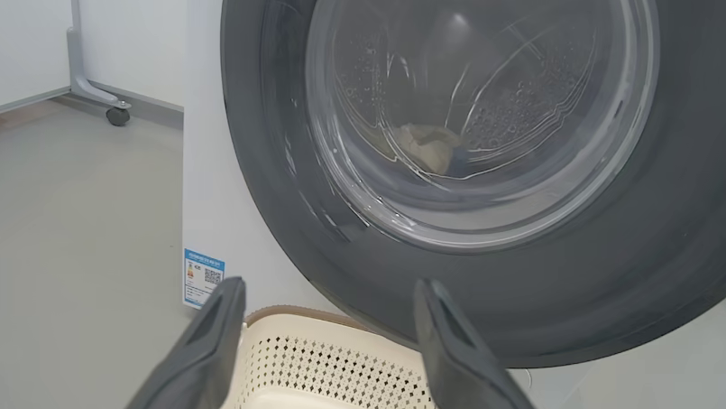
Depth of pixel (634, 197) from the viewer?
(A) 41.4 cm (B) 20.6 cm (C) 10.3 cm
(A) 41.4 cm
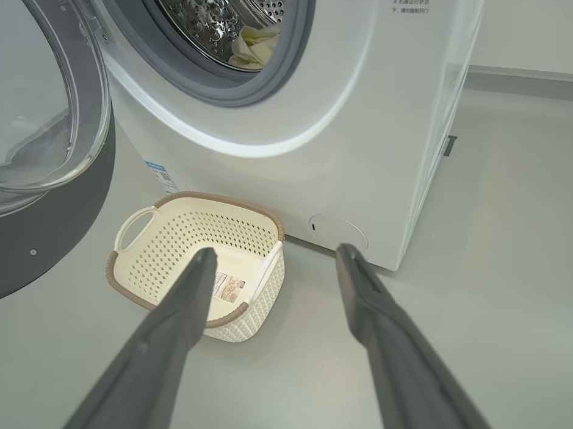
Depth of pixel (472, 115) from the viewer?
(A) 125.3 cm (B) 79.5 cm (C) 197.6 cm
(B) 79.5 cm
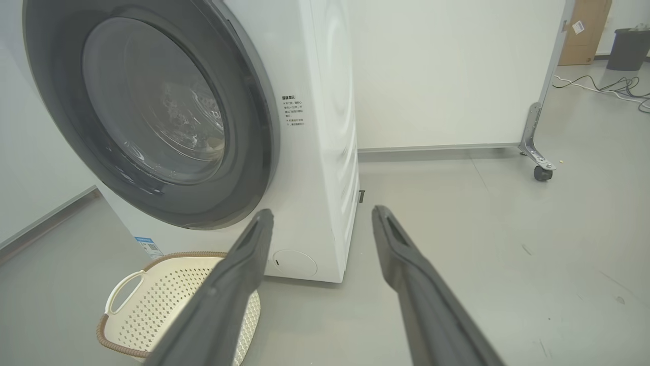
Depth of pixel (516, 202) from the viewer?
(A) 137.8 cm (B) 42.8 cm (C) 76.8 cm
(C) 76.8 cm
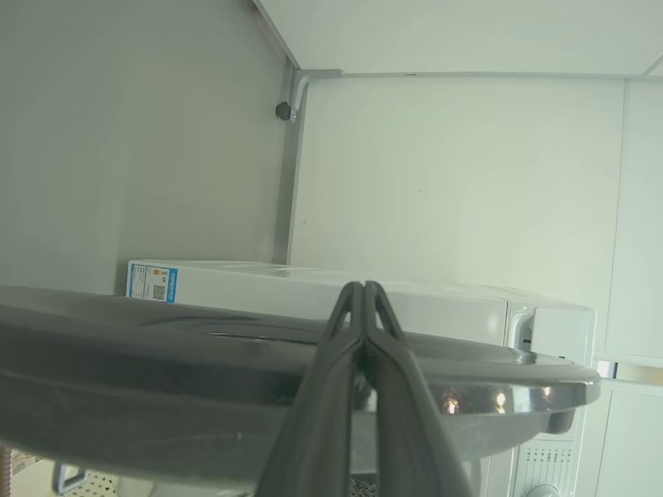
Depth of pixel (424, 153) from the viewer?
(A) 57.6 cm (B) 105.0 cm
(B) 105.0 cm
